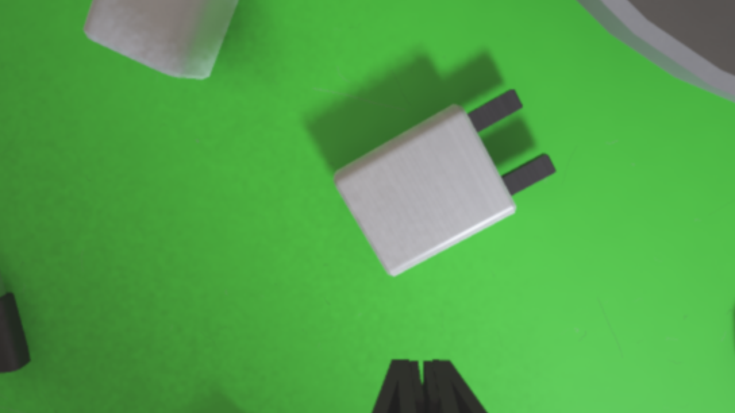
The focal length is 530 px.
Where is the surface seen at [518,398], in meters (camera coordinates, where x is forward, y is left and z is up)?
(0.185, -0.052, -0.067)

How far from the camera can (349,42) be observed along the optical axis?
6.40 inches

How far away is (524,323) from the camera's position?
179 mm

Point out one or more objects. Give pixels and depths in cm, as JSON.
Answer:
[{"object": "charger", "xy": [166, 11], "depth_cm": 13.3}, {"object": "plug", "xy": [434, 185], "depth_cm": 15.6}]

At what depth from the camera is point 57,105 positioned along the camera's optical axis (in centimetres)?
17.1

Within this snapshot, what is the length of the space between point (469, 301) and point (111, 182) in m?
0.125

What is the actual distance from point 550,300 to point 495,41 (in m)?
0.086

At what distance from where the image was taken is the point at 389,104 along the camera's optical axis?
0.166 meters

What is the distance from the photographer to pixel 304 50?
0.164 meters

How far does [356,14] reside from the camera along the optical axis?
161 mm

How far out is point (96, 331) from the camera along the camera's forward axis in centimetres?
18.7

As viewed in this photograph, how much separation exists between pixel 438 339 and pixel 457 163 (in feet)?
0.210

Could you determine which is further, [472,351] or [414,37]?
[472,351]

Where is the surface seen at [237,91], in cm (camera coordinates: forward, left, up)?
(16.7, 4.1, 3.6)

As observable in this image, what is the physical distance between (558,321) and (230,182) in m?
0.119

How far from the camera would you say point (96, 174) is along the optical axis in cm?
17.5
